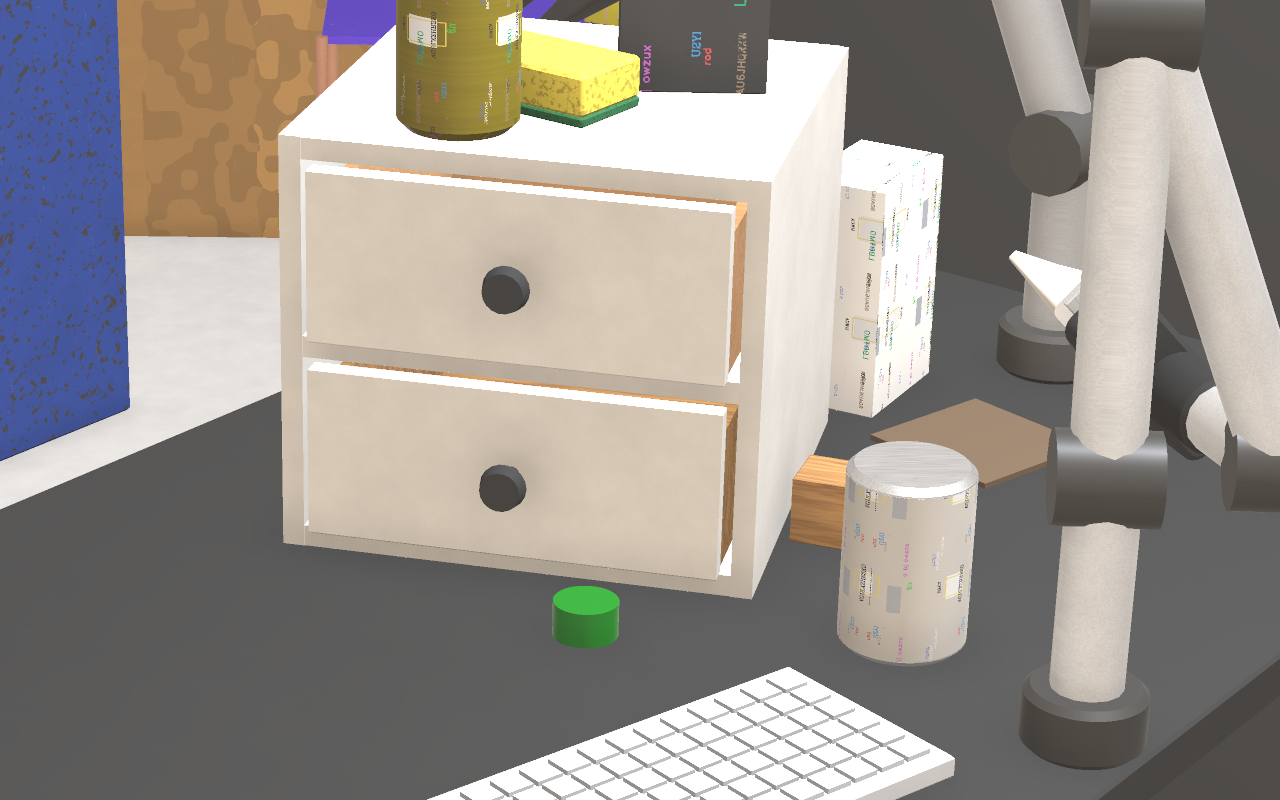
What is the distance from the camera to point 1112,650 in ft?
5.60

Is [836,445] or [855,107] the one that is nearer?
[836,445]

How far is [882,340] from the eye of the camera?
2150mm

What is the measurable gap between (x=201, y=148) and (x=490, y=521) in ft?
10.41

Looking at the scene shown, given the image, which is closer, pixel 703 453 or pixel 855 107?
pixel 703 453

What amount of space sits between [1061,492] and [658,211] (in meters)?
0.29

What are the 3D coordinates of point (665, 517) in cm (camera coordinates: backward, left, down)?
(-188.1, -1.5, 6.8)

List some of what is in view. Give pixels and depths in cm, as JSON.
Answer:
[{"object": "sponge", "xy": [575, 80], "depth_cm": 187.6}, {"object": "tile", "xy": [980, 439], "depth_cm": 212.6}]

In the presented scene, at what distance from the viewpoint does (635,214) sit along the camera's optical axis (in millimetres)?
1816

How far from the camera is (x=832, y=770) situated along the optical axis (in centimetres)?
167.7

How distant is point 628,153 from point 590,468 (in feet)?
0.61

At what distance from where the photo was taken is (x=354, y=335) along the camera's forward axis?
74.03 inches

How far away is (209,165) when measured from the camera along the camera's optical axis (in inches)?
196.87

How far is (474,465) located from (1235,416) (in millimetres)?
450

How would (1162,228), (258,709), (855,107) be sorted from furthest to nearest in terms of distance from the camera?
1. (855,107)
2. (258,709)
3. (1162,228)

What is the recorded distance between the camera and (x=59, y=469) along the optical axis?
13.784 ft

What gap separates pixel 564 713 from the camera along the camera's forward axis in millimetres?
1763

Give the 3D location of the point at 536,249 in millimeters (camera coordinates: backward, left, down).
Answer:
(-1836, 59, -85)
